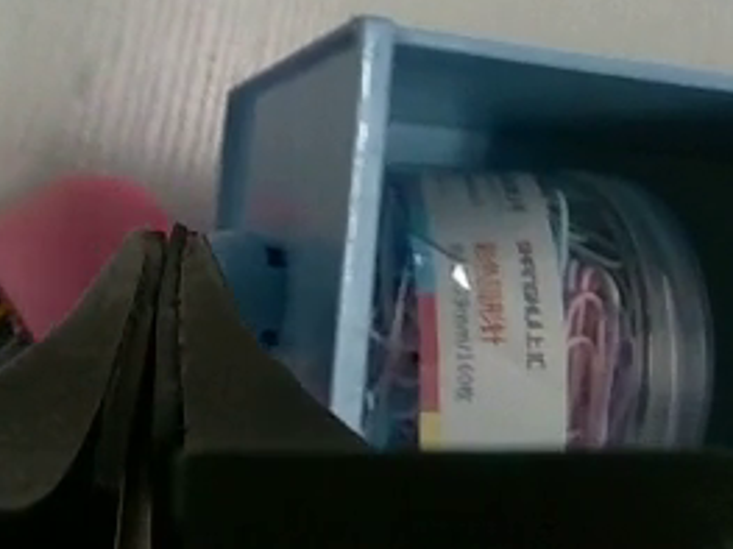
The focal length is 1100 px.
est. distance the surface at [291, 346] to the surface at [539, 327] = 3.6 centimetres
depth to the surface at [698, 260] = 18.0 centimetres
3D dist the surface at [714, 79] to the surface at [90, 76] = 16.8 centimetres
